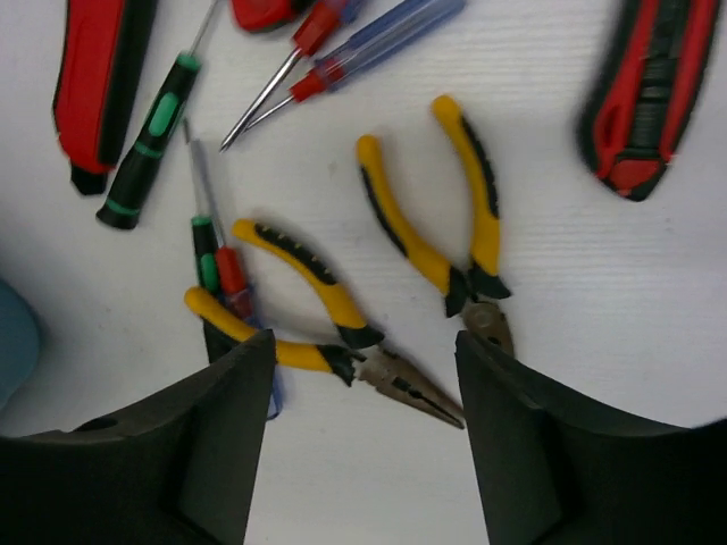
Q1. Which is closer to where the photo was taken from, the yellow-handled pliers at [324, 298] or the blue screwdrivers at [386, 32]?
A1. the blue screwdrivers

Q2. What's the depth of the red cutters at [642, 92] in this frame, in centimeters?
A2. 16.9 cm

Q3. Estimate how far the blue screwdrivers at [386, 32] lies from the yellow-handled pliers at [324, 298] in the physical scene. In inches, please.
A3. 4.9 in

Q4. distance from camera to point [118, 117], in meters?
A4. 0.221 m

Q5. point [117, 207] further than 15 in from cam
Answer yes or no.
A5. no

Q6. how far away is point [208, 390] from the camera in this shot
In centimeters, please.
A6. 9.5 cm

